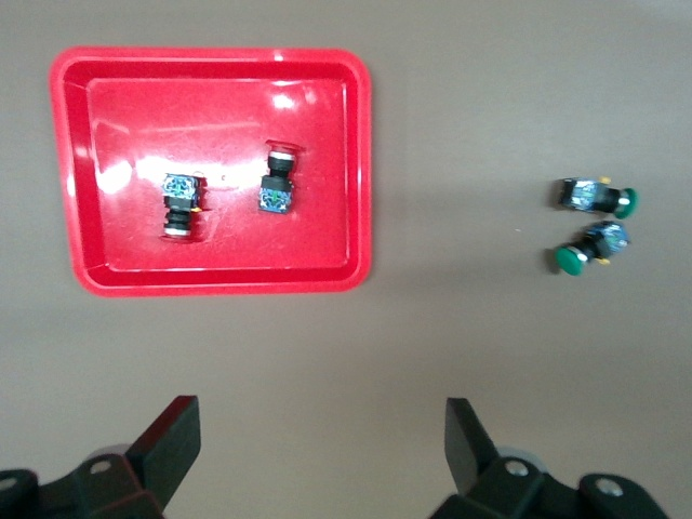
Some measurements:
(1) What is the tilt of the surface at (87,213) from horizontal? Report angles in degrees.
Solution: 66 deg
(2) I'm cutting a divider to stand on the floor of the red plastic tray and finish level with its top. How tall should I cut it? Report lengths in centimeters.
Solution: 2.7 cm
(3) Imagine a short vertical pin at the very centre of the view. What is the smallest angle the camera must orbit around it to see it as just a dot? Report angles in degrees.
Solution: 10 deg
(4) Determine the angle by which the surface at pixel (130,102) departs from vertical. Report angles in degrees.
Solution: 89 deg
